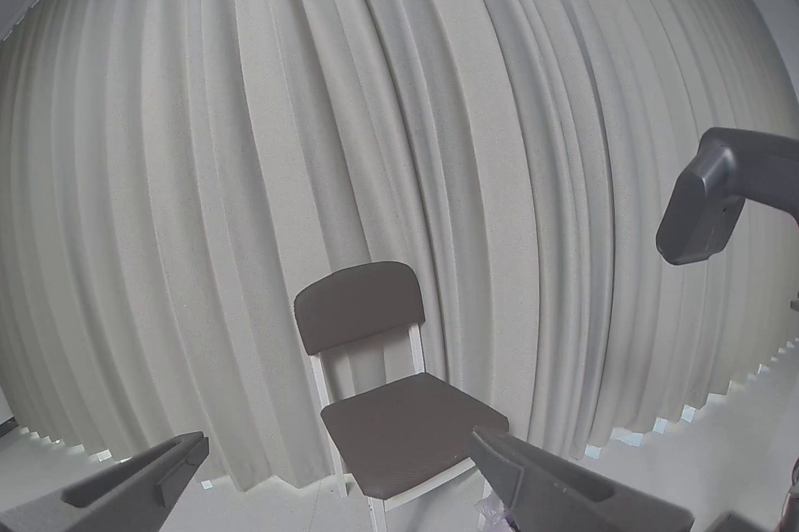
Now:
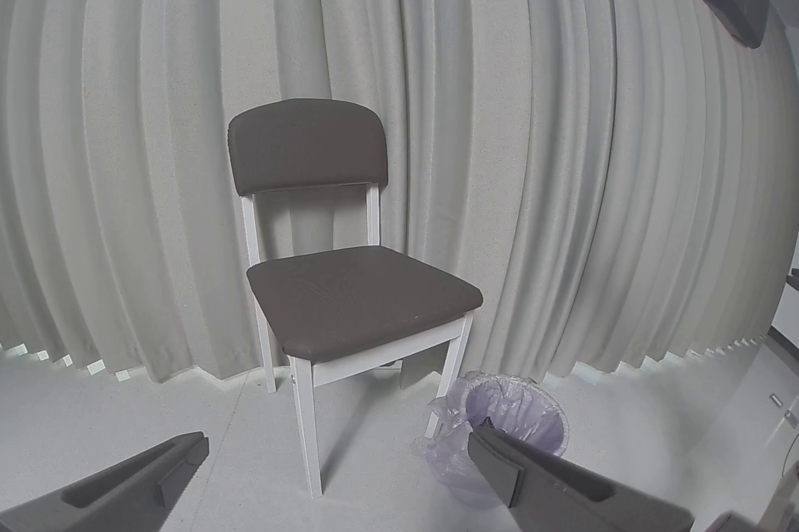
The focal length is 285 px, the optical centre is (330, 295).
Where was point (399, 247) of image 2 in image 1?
[440, 371]
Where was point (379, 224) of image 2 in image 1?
[422, 353]
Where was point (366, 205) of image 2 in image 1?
[409, 340]
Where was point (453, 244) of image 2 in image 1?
[486, 366]
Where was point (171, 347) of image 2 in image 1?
[253, 462]
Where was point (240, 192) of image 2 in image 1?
[309, 352]
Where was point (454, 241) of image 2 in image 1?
[486, 363]
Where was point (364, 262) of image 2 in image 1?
[412, 395]
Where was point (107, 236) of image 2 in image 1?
[197, 381]
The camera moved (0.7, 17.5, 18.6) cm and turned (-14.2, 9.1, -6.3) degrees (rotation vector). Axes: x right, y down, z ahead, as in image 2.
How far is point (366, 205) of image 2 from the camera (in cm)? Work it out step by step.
In image 1: (409, 340)
Lens distortion: small
Without the rotation = (409, 340) rotated by (14.2, -9.1, 6.3) degrees = (360, 274)
Parallax in y = 274 - 205 = 69 px
Pixels from centre = 274 - 295 = -21 px
Depth = (focal length × move down - pixels from centre × move ahead) / parallax = (285 × 17.5 - (-21) × 18.6) / 69 = (4987.5 - (-390.6)) / 69 = 5378.1 / 69 = 77.9 cm
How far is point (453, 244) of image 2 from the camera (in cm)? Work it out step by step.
In image 1: (486, 366)
Lens distortion: too large to triangulate
Estimated depth ≈ 68.8 cm
